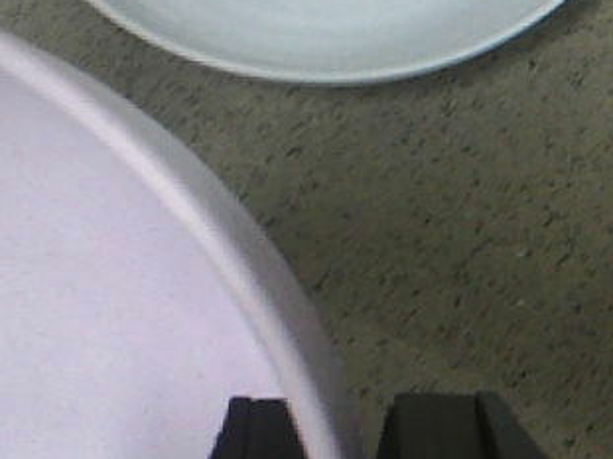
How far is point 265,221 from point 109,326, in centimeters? About 16.4 cm
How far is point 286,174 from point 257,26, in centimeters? About 5.3 cm
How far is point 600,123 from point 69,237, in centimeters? About 21.9 cm
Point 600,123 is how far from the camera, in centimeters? About 31.7 cm
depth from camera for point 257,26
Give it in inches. About 13.0 in
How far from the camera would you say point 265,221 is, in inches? About 12.3 in
